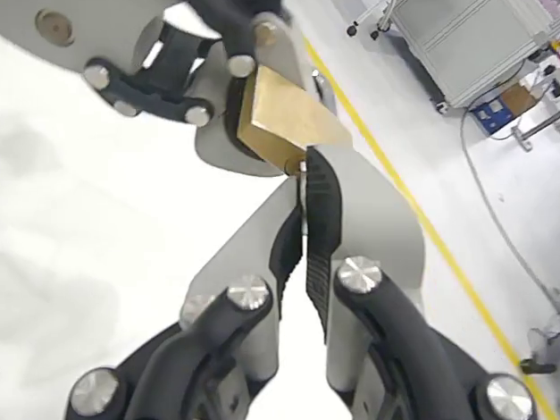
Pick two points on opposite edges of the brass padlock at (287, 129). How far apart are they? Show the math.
Physical size ≈ 3.0 cm
Endpoints: (263, 160), (313, 97)
Size in the image = √((313 - 263)² + (160 - 97)²) = 80 px
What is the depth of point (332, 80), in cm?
236.5
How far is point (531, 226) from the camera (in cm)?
324.7
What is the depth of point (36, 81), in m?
0.336
